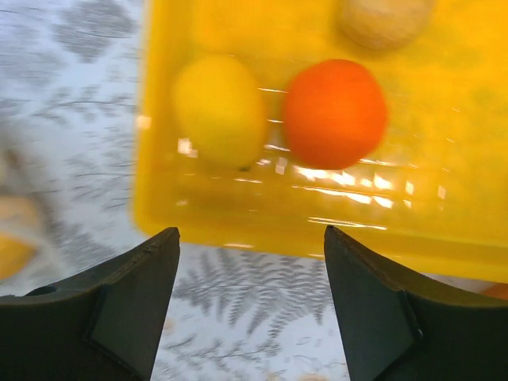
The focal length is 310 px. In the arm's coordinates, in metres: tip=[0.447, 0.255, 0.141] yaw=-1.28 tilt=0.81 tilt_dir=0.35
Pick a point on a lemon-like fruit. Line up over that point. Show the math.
Lemon-like fruit: pixel (217, 98)
Spot straight below the gripper: (262, 206)
Offset right in the picture ≈ -0.027 m
Offset up in the picture ≈ 0.078 m
Picture right, in the arm's axes = (cos(yaw), sin(yaw)) = (cos(-1.28), sin(-1.28)) = (0.287, -0.958)
Picture up, in the arm's axes = (-sin(yaw), cos(yaw)) = (0.958, 0.287)
Move = offset right · picture right + offset up · picture up = -0.027 · (0.287, -0.958) + 0.078 · (0.958, 0.287) = (0.067, 0.048) m
Target = tip + move = (0.447, 0.255) + (0.067, 0.048) = (0.514, 0.303) m
Length of the move = √(0.067² + 0.048²) = 0.082 m
Lined up before moving (within 0.02 m)? 0.082 ≥ 0.02, so no
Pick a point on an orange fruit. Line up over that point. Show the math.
Orange fruit: pixel (334, 107)
Spot straight below the gripper: (262, 206)
Offset right in the picture ≈ 0.049 m
Offset up in the picture ≈ 0.071 m
Picture right, in the arm's axes = (cos(yaw), sin(yaw)) = (cos(-1.28), sin(-1.28)) = (0.287, -0.958)
Picture up, in the arm's axes = (-sin(yaw), cos(yaw)) = (0.958, 0.287)
Move = offset right · picture right + offset up · picture up = 0.049 · (0.287, -0.958) + 0.071 · (0.958, 0.287) = (0.082, -0.027) m
Target = tip + move = (0.447, 0.255) + (0.082, -0.027) = (0.529, 0.228) m
Length of the move = √(0.082² + (-0.027)²) = 0.086 m
Lined up before moving (within 0.02 m)? 0.086 ≥ 0.02, so no
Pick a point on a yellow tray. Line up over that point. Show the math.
Yellow tray: pixel (425, 202)
Spot straight below the gripper: (262, 206)
Offset right in the picture ≈ 0.140 m
Offset up in the picture ≈ 0.004 m
Picture right, in the arm's axes = (cos(yaw), sin(yaw)) = (cos(-1.28), sin(-1.28)) = (0.287, -0.958)
Picture up, in the arm's axes = (-sin(yaw), cos(yaw)) = (0.958, 0.287)
Move = offset right · picture right + offset up · picture up = 0.140 · (0.287, -0.958) + 0.004 · (0.958, 0.287) = (0.044, -0.133) m
Target = tip + move = (0.447, 0.255) + (0.044, -0.133) = (0.491, 0.122) m
Length of the move = √(0.044² + (-0.133)²) = 0.140 m
Lined up before moving (within 0.02 m)? 0.140 ≥ 0.02, so no
